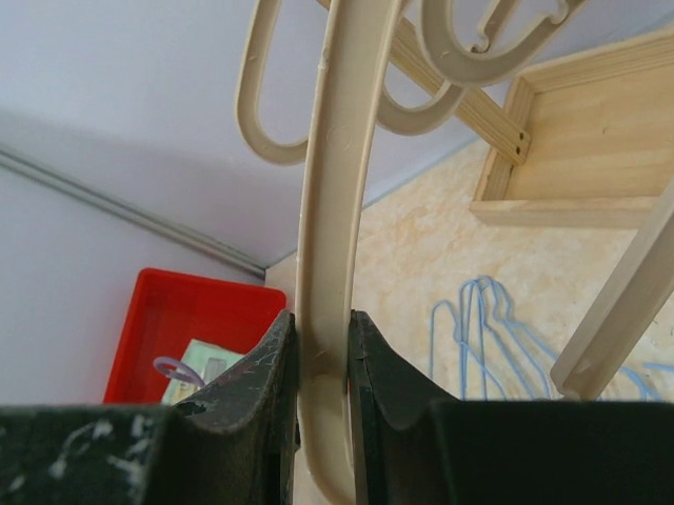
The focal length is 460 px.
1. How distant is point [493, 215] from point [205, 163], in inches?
21.2 in
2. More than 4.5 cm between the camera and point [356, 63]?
Yes
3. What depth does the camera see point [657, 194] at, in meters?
0.501 m
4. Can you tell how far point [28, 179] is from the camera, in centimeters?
85.6 cm
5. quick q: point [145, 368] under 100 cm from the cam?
Yes
